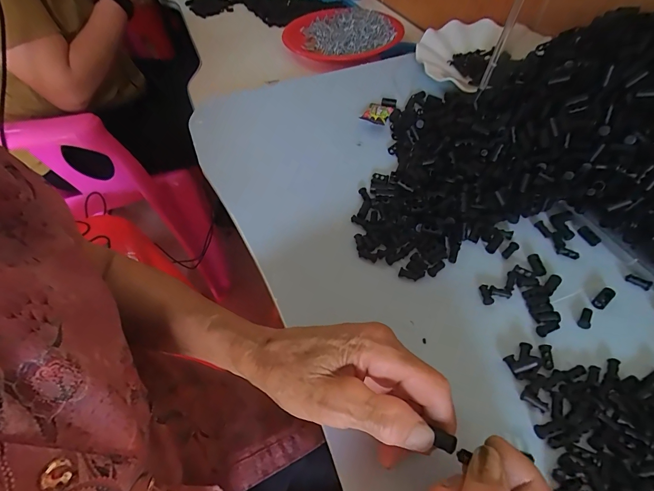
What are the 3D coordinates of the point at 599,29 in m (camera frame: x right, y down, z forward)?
(0.242, -0.192, 0.322)

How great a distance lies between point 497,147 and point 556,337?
0.593ft

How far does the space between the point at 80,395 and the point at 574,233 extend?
0.378m

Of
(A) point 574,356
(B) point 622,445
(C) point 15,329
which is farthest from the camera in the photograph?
(A) point 574,356

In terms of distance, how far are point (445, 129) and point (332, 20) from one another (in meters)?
0.561

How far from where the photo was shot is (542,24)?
1.552 ft

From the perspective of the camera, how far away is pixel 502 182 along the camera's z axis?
1.103ft

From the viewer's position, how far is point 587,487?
208 mm

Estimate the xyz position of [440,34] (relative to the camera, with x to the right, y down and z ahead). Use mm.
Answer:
(172, -318, 546)

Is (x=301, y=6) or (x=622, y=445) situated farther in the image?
(x=301, y=6)

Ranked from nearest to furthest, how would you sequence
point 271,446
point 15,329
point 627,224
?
1. point 15,329
2. point 627,224
3. point 271,446

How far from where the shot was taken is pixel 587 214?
0.319 m

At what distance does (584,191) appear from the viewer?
12.62 inches

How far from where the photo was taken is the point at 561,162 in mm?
330

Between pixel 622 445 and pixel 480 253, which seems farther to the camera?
pixel 480 253

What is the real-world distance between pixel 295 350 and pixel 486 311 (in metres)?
0.162

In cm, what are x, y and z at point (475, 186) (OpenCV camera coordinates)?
(14.0, -5.5, 34.1)

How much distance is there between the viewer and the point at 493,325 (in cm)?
27.5

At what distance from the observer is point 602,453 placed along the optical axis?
21.6cm

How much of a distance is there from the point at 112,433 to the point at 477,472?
7.47 inches

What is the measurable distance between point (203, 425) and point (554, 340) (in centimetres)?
31.8

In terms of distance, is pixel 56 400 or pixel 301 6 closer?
pixel 56 400

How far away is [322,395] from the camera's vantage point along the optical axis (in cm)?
18.9
